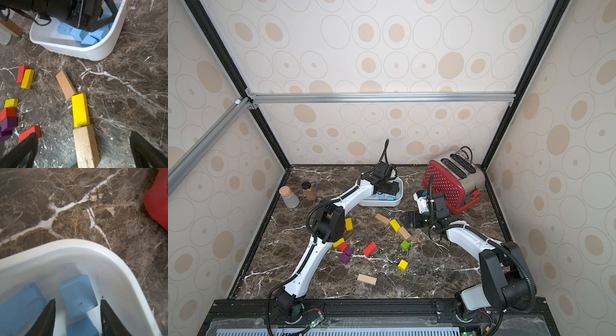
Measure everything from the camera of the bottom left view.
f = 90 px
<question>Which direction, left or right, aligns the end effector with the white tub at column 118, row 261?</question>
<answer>Right</answer>
